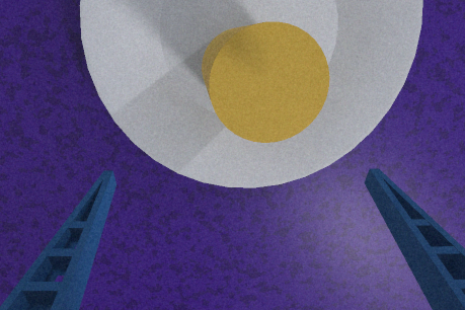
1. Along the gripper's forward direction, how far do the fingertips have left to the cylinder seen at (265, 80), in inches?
approximately 1.6 inches
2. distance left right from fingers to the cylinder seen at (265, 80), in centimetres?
1.3 centimetres right
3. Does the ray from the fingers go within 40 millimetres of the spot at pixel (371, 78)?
nope
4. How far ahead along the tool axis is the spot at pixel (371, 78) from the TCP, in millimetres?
approximately 104 millimetres
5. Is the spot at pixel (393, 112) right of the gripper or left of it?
right
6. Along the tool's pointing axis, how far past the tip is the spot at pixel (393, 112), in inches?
approximately 4.4 inches
